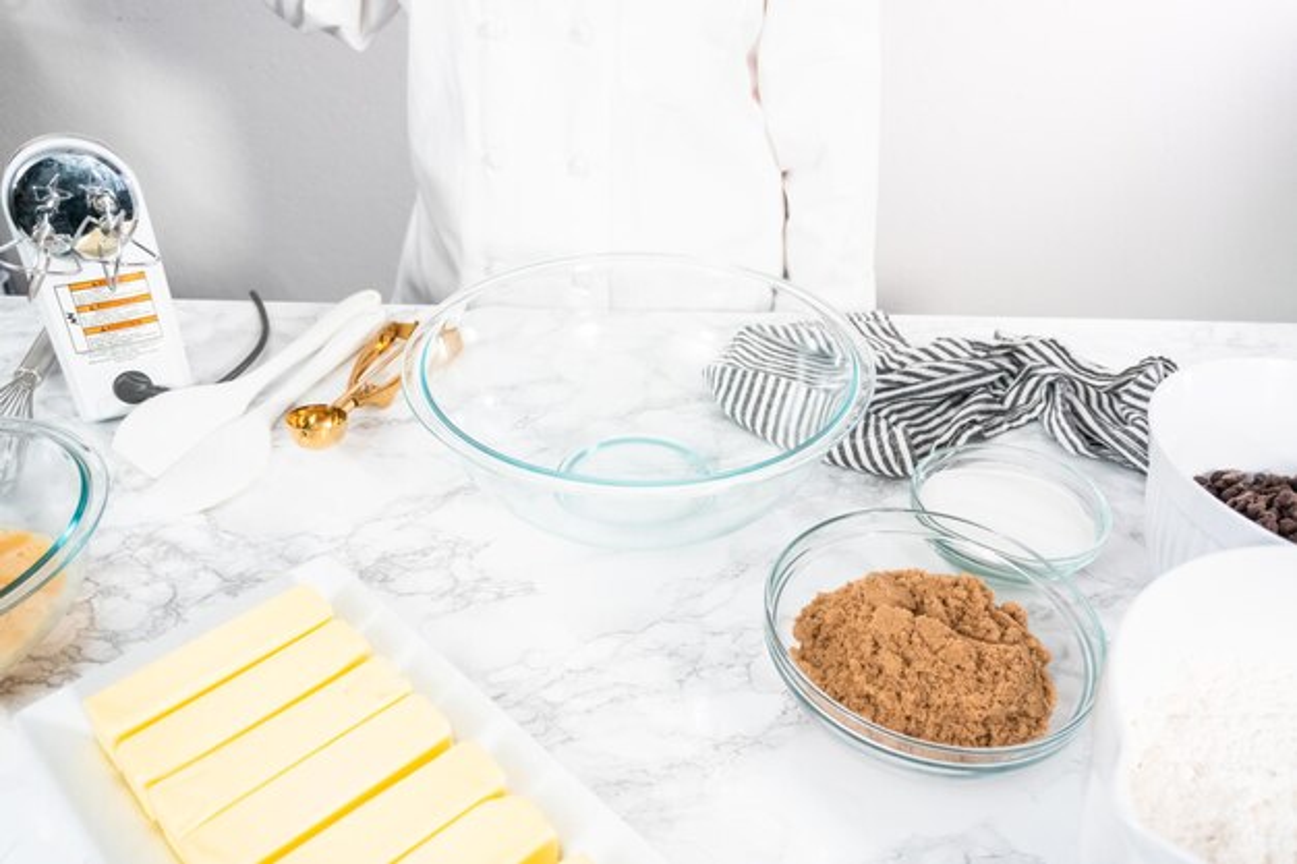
Q1. Exceeds 7.9 centimeters in width: the small glass bowl @ 931,552? Write 1 for yes and 0 for no.
A1. 1

Q2. What is the true length of the clear glass bowl @ 624,396, not its size in pixels?
A2. 25 centimeters

